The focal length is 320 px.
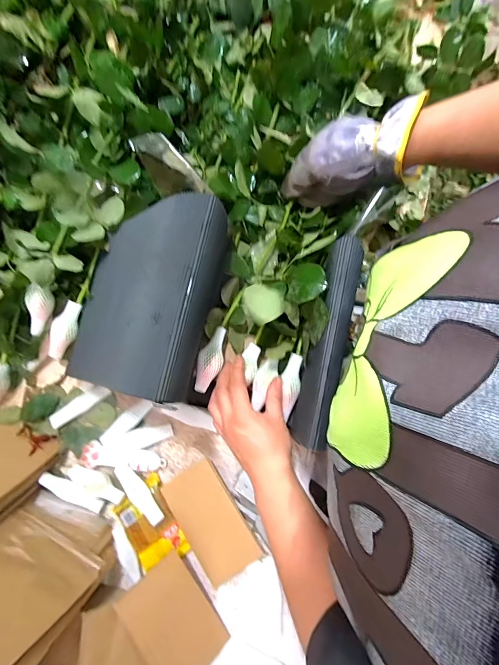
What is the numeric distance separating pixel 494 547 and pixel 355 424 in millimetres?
86

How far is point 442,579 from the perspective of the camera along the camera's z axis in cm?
12.9

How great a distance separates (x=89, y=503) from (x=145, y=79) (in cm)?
62.1

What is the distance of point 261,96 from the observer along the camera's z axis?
0.498 meters

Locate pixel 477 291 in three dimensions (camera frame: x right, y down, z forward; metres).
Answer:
(0.109, -0.020, 0.156)

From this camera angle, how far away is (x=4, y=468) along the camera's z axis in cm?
41.7

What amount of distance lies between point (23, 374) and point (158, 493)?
0.895 ft

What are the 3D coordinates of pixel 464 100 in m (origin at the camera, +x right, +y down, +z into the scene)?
(0.223, -0.241, 0.338)

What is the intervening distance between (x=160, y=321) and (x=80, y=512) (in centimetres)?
31.8

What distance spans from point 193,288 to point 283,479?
21.8cm

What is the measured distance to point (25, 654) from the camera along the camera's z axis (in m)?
0.285

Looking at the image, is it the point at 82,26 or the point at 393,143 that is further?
the point at 82,26

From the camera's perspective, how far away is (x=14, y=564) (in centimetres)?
34.1

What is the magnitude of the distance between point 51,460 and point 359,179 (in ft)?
1.814

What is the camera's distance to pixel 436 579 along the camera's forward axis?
0.428 feet

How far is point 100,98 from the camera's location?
1.542ft

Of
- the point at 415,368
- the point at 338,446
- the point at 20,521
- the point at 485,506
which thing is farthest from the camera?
the point at 20,521

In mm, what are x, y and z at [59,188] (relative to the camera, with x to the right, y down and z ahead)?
(-279, -211, 476)

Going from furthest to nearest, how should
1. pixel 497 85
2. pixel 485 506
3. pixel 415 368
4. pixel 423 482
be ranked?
pixel 497 85
pixel 415 368
pixel 423 482
pixel 485 506

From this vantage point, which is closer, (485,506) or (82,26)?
(485,506)

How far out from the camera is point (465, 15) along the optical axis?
2.115 feet

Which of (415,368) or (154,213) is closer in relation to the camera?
(415,368)

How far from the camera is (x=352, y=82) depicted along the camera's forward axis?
1.641 ft
